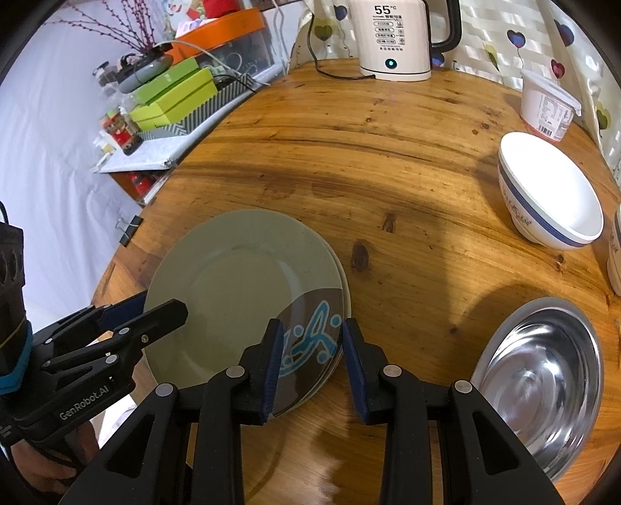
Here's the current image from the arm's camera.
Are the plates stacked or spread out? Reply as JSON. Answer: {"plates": "stacked"}
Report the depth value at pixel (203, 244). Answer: Looks like 17.1 cm.
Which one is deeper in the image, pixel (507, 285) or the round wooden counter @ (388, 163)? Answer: The more distant is the round wooden counter @ (388, 163).
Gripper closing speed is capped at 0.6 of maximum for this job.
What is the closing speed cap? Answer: The gripper's closing speed is capped at 0.6 of maximum.
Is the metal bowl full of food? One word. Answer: No
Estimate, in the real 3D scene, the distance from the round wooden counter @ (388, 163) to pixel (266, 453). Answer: 27.1 cm
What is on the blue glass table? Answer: The table is wooden; it holds plates, bowls and a kettle.
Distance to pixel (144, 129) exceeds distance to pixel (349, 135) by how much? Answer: About 22.0 cm.
